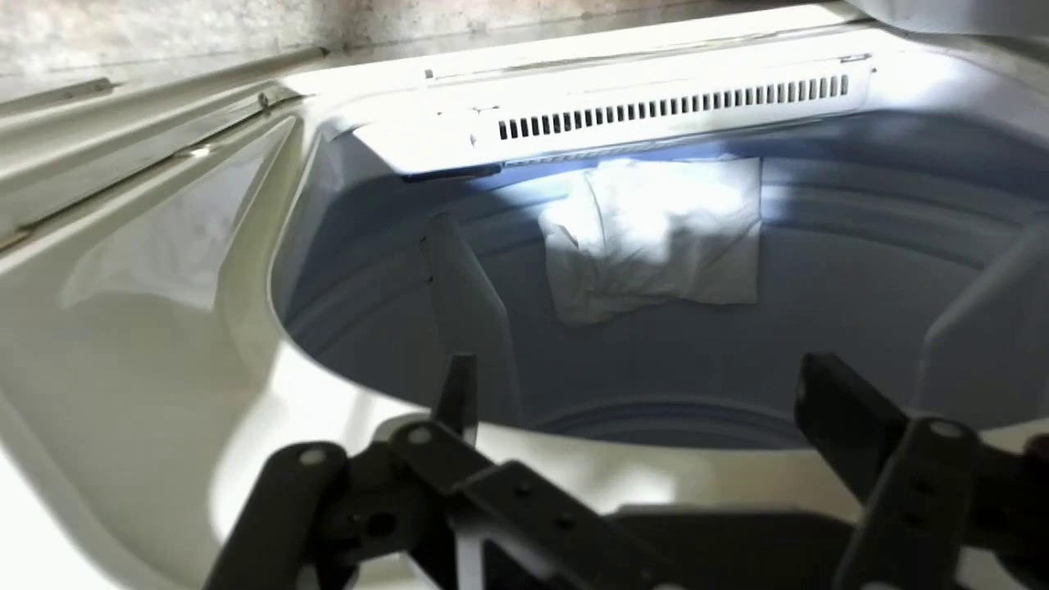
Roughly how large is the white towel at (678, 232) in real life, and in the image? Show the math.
Actual span ~ 26.6 cm
Endpoints: (545, 250), (761, 221)
Span in the image = sqrt((761 - 545)**2 + (250 - 221)**2) = 218 px
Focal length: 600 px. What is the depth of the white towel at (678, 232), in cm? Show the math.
Depth = focal length * actual span / span in the image = 600 * 26.6 / 218 = 73.2 cm
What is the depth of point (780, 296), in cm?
77.5
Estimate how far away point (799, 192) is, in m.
0.689
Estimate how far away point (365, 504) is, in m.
0.103
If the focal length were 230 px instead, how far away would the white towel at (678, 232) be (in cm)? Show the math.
Depth = focal length * actual span / span in the image = 230 * 26.6 / 218 = 28.1 cm
